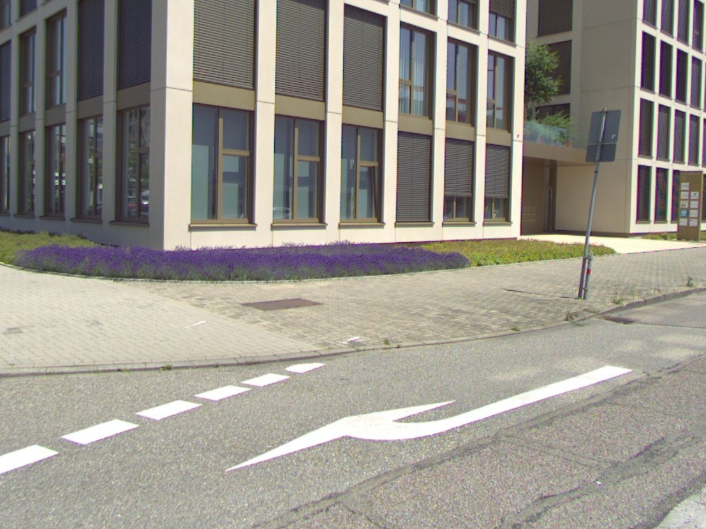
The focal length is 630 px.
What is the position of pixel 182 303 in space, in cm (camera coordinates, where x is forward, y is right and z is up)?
(960, -264, -59)

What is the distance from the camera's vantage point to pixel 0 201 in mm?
24158

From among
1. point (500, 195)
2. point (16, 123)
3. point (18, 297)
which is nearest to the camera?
point (18, 297)

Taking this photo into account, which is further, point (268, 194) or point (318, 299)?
point (268, 194)

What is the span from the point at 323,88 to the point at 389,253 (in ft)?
20.0

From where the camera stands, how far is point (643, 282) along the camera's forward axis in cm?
1514

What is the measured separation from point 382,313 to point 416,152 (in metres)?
13.2

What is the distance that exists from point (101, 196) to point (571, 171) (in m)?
28.9

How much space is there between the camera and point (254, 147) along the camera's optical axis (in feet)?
55.1

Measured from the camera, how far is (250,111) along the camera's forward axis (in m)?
16.8

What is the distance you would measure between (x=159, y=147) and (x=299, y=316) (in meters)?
7.71

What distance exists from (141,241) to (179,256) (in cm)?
410

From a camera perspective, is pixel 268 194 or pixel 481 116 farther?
pixel 481 116

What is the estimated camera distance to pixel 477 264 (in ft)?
58.8

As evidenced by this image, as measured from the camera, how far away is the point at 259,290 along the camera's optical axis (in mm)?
11240

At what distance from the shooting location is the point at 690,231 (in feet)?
116

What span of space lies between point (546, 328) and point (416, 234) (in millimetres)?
12437

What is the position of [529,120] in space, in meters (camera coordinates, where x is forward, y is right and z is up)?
(33.33, 8.82, 7.08)

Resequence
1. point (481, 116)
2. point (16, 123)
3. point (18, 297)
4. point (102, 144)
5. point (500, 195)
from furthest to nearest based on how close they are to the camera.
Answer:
point (500, 195), point (481, 116), point (16, 123), point (102, 144), point (18, 297)

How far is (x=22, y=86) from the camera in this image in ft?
71.9

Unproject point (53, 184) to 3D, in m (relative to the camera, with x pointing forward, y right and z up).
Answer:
(20.55, -10.28, 2.61)

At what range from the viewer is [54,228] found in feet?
64.0

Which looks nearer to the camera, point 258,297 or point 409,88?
point 258,297
